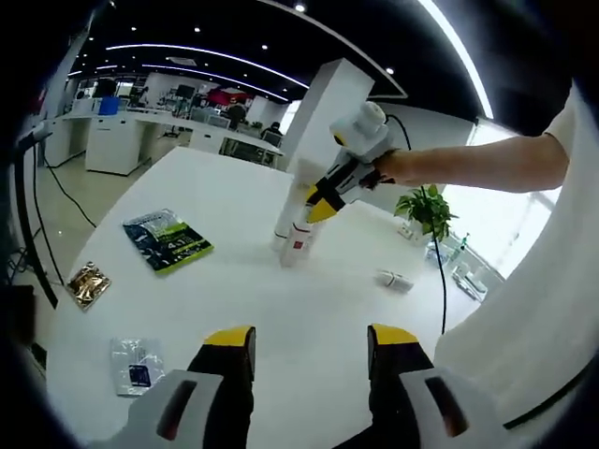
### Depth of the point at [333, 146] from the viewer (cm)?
About 280.2 cm from the camera.

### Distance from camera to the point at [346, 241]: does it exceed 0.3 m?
yes

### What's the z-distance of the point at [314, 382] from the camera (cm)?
18.2 cm or so.

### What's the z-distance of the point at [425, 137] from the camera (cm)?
Somewhere near 233.2 cm.

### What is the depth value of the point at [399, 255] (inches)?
28.2 in from the camera.

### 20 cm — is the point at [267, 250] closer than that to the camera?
no

